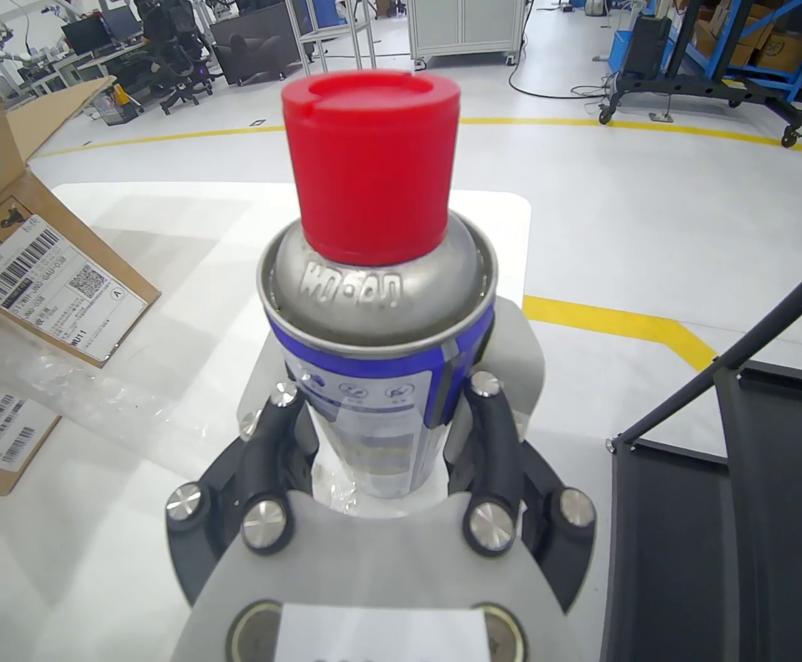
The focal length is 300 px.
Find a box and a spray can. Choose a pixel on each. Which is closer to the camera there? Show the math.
Box: pixel (65, 286), depth: about 24.8 cm
Spray can: pixel (377, 290), depth: about 6.1 cm
Compare the depths: 6.1 < 24.8
Closer to the camera: spray can
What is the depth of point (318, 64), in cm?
336.5
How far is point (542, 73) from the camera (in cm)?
223.4
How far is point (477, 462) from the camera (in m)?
0.072
